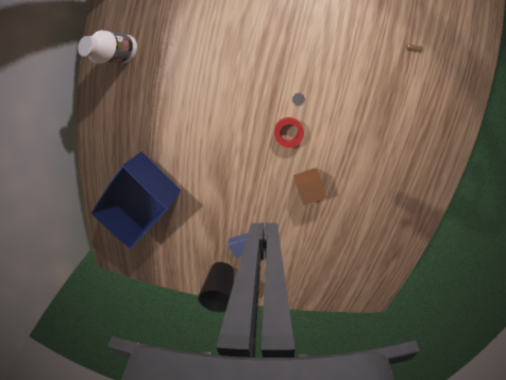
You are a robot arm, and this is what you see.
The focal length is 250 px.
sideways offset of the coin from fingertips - right: 0.044 meters
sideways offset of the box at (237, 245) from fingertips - left: 0.074 meters
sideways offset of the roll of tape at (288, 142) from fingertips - right: 0.028 meters
